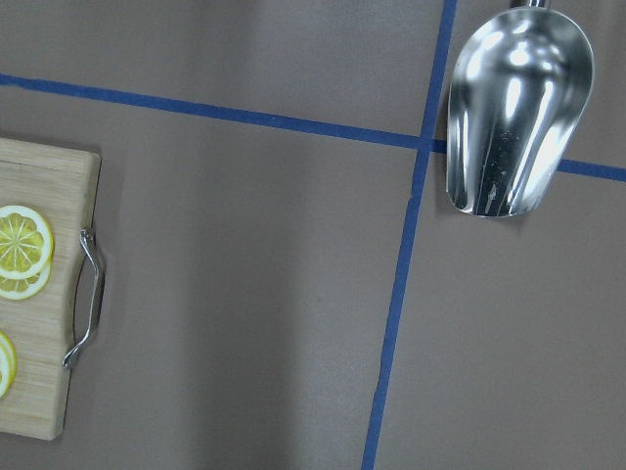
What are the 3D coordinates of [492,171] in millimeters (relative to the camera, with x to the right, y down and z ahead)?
(133, -46, 337)

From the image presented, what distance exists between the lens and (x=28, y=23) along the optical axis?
37.4 cm

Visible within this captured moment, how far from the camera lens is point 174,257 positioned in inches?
14.77

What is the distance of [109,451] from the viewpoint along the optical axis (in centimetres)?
38.5

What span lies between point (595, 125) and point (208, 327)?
34.6 centimetres

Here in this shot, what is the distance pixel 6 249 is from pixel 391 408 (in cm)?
33.5

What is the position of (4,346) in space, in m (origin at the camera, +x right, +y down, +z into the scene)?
(-0.251, 0.091, 0.365)

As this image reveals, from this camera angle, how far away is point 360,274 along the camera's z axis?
0.367 m

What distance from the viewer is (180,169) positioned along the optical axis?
37.2 cm

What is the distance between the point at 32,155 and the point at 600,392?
491 millimetres

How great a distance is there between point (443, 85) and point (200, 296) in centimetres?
26.0

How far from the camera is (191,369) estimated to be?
379mm

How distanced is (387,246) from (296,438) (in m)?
0.176

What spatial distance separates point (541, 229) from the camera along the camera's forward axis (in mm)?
356

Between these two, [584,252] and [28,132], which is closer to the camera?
[584,252]

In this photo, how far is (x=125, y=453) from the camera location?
38.5 centimetres

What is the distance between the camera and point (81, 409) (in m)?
0.385

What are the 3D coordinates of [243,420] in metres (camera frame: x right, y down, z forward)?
(-0.059, 0.156, 0.378)

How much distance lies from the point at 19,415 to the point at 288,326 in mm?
234
